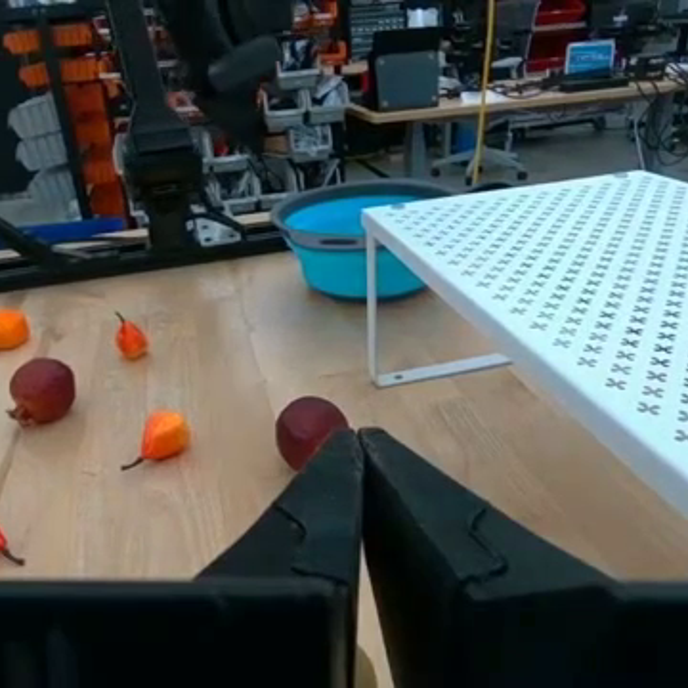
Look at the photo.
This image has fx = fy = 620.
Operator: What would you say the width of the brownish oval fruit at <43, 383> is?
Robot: 4.6 cm.
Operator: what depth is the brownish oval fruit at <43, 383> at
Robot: 45.9 cm.
